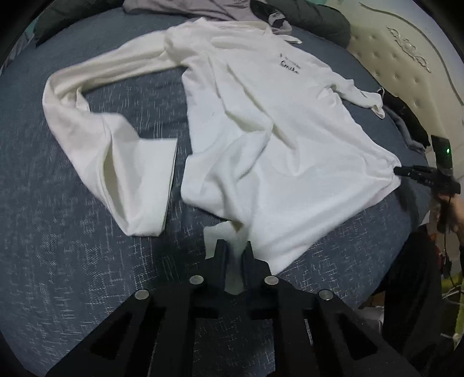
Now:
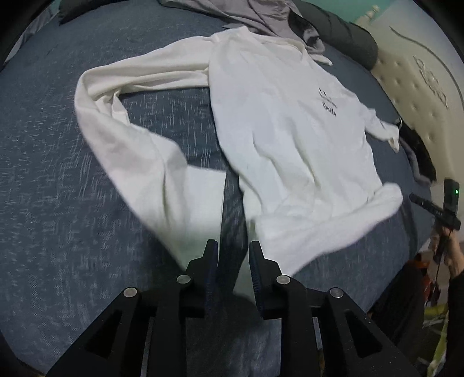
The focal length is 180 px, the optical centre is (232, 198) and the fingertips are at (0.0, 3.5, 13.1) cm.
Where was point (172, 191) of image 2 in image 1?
[117, 158]
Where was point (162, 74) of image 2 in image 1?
[119, 66]
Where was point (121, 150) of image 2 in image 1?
[76, 131]
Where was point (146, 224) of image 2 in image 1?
[94, 194]
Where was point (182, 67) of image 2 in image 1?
[138, 57]
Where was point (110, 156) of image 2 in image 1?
[69, 139]
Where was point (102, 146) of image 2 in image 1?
[62, 131]
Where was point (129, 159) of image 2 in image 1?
[82, 137]
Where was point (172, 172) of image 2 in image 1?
[120, 142]
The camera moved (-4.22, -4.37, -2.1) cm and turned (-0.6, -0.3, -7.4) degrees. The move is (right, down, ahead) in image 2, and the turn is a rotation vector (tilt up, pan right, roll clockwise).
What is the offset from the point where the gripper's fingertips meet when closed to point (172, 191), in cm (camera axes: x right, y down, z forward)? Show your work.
Match in image 1: (117, 158)
Lens distortion: too large to triangulate
Estimated depth ≈ 16.0 cm
Right of the camera ≈ -5.6 cm
Down from the camera ≈ -0.6 cm
From the fingertips = (right, down, depth) - fingertips = (-5.6, -0.6, 16.0) - (0.0, 3.5, 13.1) = (-5.6, -4.1, 2.9) cm
Between the fingers? no
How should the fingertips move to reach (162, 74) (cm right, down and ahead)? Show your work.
Match in image 1: (119, 66)
Lens distortion: too large to triangulate
Estimated depth ≈ 18.6 cm
Right of the camera ≈ -9.3 cm
Down from the camera ≈ -16.7 cm
From the fingertips = (right, down, depth) - fingertips = (-9.3, -16.7, 18.6) - (0.0, 3.5, 13.1) = (-9.3, -20.2, 5.5) cm
Between the fingers? no
